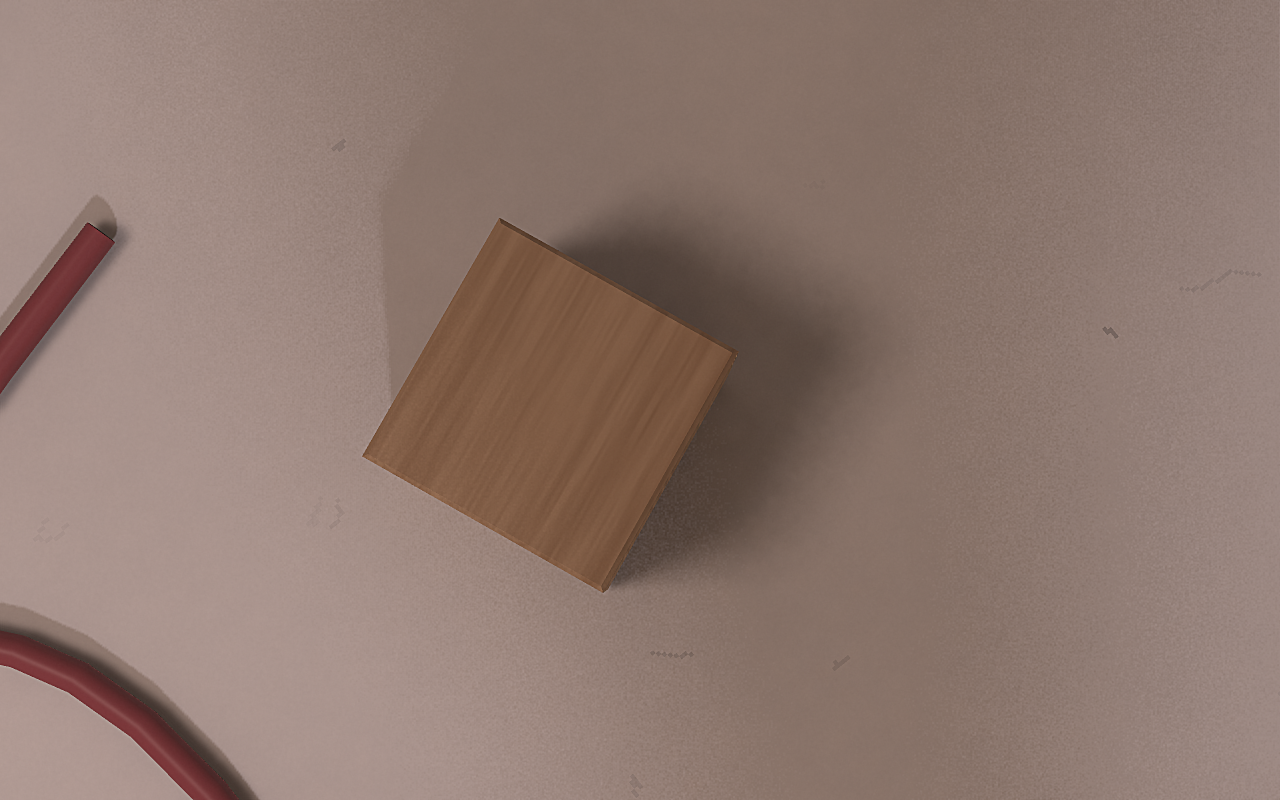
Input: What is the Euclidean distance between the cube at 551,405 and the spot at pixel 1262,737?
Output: 12.3cm
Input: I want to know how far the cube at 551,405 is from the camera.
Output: 26.4cm
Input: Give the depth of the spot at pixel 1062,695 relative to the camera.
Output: 29.8cm
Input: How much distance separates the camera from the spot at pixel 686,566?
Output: 30.0cm
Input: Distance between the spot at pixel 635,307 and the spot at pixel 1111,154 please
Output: 8.8cm
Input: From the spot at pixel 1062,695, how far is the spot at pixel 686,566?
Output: 6.0cm
